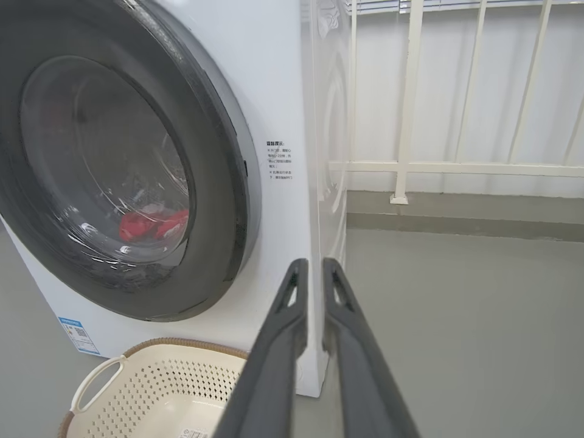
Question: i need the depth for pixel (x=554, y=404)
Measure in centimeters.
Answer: Around 51.4 cm.

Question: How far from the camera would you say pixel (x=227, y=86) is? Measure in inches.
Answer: Depth: 13.8 in.

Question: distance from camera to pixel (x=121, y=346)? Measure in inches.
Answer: 25.5 in.

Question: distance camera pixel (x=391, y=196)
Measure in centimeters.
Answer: Maybe 133.7 cm.

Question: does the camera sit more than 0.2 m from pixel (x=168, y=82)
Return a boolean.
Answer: true

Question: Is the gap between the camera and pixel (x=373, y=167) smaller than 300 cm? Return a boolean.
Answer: true

